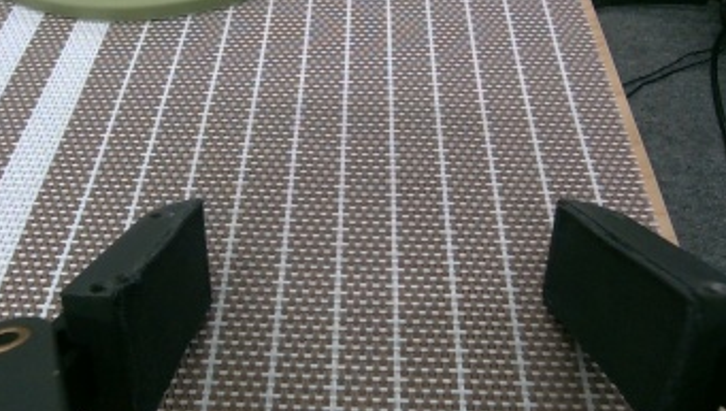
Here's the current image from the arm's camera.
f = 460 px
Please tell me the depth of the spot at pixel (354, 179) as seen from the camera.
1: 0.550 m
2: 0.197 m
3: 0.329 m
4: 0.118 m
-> 4
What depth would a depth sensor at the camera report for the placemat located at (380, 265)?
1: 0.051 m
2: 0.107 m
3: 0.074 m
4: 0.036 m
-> 2
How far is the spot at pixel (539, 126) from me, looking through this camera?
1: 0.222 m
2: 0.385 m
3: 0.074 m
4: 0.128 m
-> 4
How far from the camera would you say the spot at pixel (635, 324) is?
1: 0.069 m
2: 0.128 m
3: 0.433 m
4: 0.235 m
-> 1
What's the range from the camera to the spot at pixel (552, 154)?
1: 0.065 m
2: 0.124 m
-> 2
